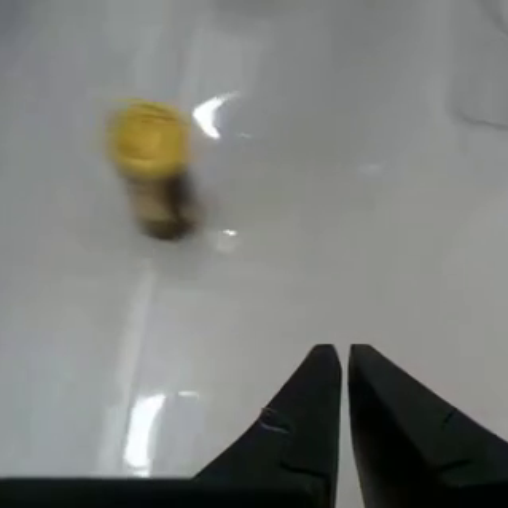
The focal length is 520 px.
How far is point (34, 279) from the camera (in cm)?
38.3
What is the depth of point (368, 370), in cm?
9.2
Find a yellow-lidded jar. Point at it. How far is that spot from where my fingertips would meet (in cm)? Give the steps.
Where the fingertips would meet: pixel (352, 374), depth ≈ 10.9 cm
Yellow-lidded jar: pixel (148, 144), depth ≈ 30.5 cm
Ahead = object depth − fingertip depth = 30.5 − 10.9 = 19.6 cm
Right of the fingertips ≈ -10.0 cm
Down from the fingertips ≈ -10.2 cm
Total distance = √(ahead² + right² + down²) = √(19.6² + (-10.0)² + (-10.2)²) = 24.3 cm
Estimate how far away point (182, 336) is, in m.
0.381
